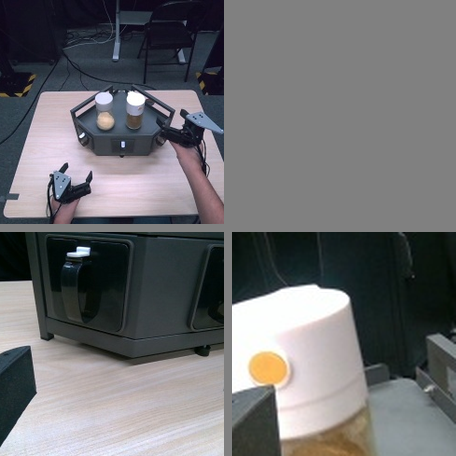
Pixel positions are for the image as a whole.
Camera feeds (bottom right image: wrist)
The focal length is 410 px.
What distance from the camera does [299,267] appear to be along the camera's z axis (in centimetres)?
197.2

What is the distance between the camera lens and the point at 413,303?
1927 mm

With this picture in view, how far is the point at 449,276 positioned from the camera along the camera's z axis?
2.30 metres

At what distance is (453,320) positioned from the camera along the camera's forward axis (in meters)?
2.38

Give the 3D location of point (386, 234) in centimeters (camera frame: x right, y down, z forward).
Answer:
(18.1, -44.8, 173.6)

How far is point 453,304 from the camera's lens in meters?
2.35

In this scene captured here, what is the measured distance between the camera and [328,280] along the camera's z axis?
1.94 m

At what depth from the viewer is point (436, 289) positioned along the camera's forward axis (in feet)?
6.95

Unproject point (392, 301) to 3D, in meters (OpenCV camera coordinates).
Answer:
(0.217, -0.187, 1.834)

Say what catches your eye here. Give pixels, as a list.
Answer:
- brown shaker (310, 434)

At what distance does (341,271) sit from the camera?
188.8 cm
